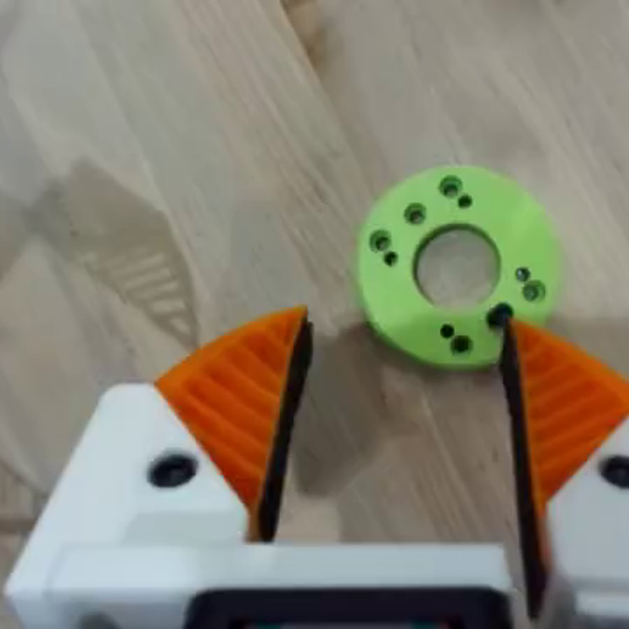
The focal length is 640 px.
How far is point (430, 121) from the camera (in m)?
0.301
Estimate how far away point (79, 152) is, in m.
0.312
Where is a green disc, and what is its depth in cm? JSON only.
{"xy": [453, 198], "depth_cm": 27.6}
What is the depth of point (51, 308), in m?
0.307
